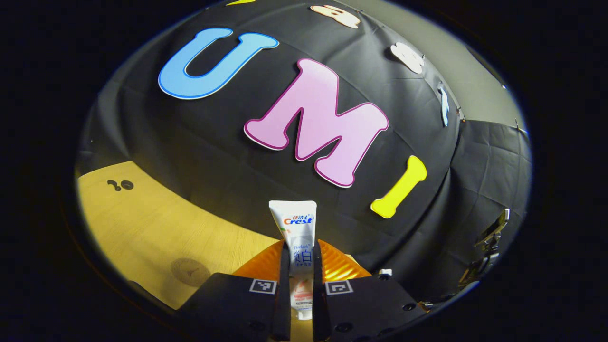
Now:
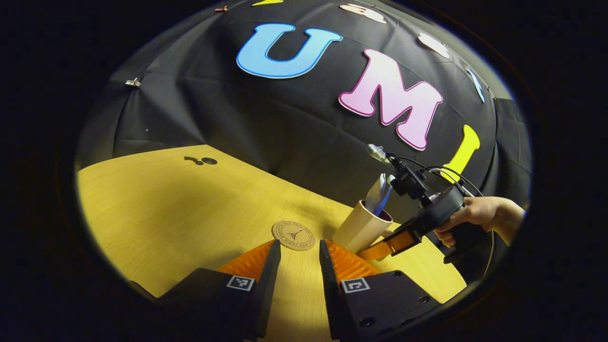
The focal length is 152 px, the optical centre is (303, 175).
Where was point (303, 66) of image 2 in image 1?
[215, 83]
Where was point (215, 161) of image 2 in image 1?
[132, 185]
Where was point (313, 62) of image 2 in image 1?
[227, 78]
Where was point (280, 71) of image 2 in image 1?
[190, 90]
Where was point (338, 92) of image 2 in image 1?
[246, 119]
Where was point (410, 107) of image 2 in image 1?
[339, 137]
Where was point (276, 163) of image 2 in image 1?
[188, 189]
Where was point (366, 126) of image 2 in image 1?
[276, 161]
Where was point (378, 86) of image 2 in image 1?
[299, 110]
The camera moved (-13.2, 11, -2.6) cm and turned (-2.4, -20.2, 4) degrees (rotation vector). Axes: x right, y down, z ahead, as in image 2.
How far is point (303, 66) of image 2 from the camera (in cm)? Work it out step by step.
In image 1: (215, 83)
Lens distortion: too large to triangulate
Depth by eye ~ 35.2 cm
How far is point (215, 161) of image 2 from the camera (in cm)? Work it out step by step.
In image 1: (132, 185)
Lens distortion: too large to triangulate
Depth by eye ~ 42.7 cm
